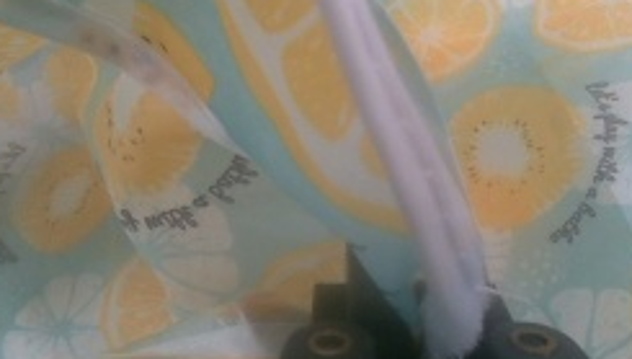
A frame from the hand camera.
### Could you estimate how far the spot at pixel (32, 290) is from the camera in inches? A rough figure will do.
~6 in.

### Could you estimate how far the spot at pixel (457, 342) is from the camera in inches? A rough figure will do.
~3 in.

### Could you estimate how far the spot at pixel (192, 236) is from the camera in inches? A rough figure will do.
~5 in.

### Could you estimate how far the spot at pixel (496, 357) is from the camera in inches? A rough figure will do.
~3 in.

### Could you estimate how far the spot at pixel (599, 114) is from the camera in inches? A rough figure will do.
~6 in.

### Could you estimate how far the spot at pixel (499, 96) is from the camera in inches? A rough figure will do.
~7 in.

